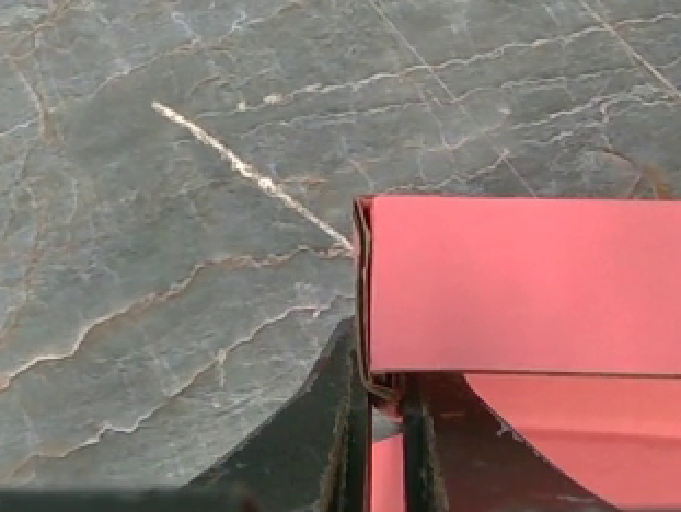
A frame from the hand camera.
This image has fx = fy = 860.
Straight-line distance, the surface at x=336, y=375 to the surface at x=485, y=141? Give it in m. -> 0.089
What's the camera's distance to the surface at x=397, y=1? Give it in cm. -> 20.2
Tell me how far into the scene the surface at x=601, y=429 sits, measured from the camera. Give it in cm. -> 17.4
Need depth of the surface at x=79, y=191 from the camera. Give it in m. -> 0.202
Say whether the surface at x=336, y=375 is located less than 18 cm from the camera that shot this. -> yep
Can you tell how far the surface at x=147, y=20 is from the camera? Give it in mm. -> 209
